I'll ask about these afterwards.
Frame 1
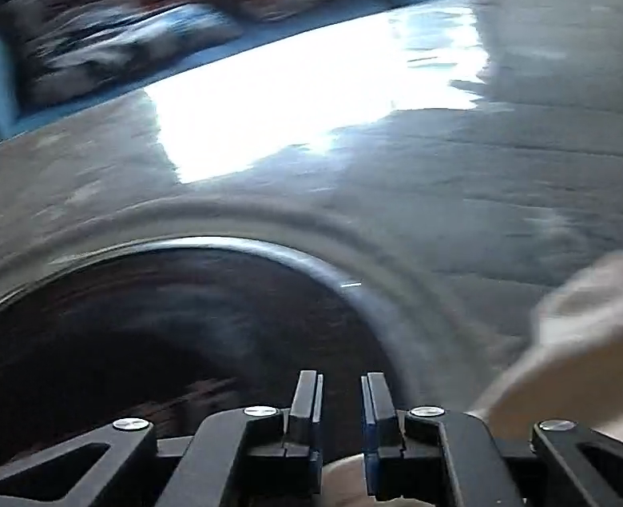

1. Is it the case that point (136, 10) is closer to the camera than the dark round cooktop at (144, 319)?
no
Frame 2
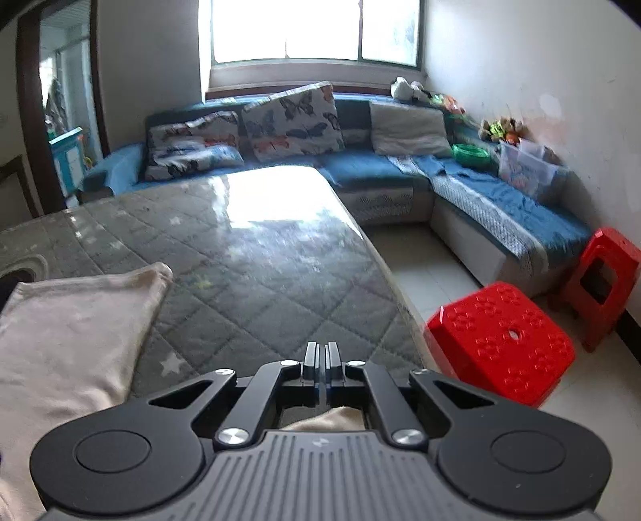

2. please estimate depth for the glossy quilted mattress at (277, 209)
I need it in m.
about 0.426 metres
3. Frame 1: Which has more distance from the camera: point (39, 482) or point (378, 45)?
point (378, 45)
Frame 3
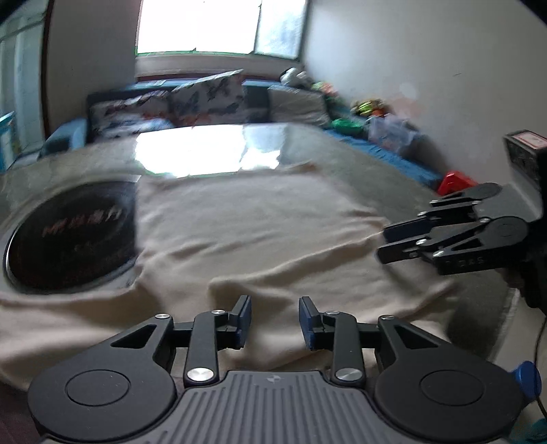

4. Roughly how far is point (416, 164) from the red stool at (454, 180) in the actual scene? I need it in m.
about 0.497 metres
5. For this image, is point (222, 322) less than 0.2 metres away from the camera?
yes
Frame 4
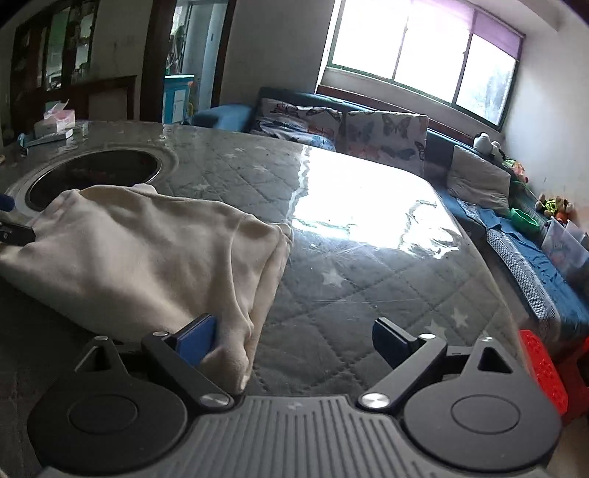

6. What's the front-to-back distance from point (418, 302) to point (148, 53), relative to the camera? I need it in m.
about 1.453 metres
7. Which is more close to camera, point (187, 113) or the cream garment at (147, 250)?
the cream garment at (147, 250)
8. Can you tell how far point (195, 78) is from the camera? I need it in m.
about 3.319 metres
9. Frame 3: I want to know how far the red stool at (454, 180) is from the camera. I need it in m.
about 1.327 metres
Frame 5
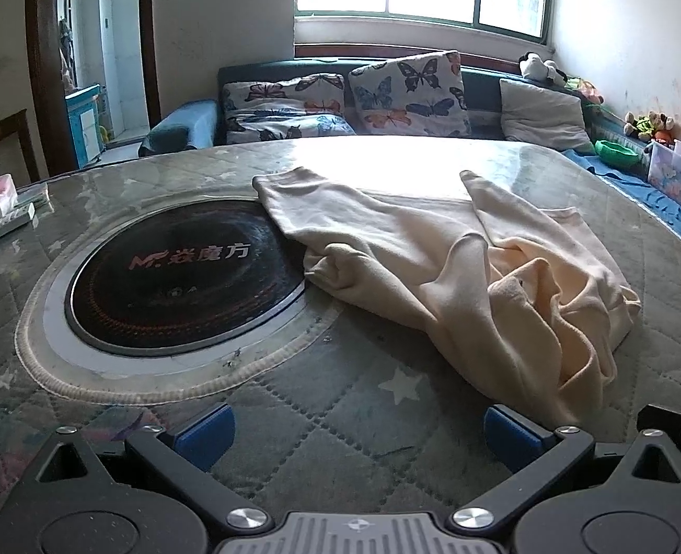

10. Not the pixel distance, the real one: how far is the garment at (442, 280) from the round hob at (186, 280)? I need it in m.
about 0.194 metres
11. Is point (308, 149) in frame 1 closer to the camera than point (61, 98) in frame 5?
yes
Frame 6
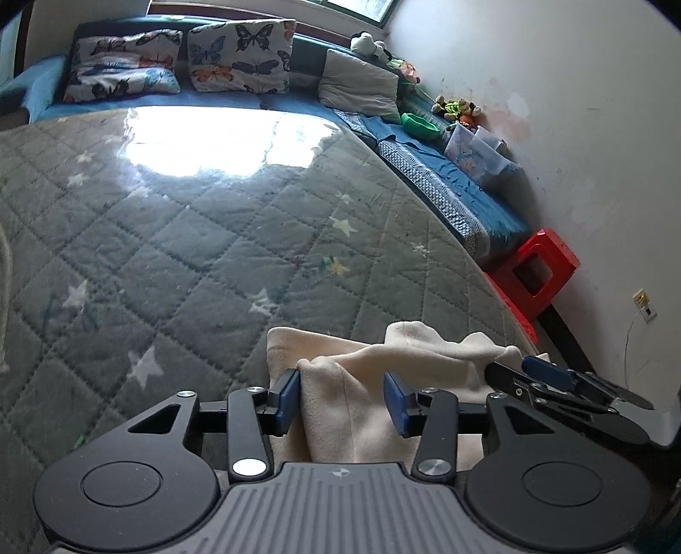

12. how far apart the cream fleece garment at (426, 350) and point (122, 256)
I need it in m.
about 0.211 metres
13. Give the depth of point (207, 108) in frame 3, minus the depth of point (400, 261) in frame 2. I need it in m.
0.272 metres
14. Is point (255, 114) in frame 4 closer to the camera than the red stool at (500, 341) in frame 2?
no
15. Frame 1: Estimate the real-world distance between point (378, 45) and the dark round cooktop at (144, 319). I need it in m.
about 0.300 metres
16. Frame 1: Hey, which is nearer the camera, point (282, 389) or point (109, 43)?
point (282, 389)
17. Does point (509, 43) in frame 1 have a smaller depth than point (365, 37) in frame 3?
yes
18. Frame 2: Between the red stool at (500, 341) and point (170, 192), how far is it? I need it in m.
about 0.672 metres
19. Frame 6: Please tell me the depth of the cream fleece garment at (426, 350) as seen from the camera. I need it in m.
about 0.185 metres
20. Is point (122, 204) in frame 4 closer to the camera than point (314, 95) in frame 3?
yes
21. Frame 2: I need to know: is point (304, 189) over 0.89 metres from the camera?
no
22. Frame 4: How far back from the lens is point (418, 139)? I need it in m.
about 1.680 metres
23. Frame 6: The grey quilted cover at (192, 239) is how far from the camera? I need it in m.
about 0.215 metres
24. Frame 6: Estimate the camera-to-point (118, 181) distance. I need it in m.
about 0.220 metres
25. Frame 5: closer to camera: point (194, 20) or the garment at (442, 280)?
the garment at (442, 280)
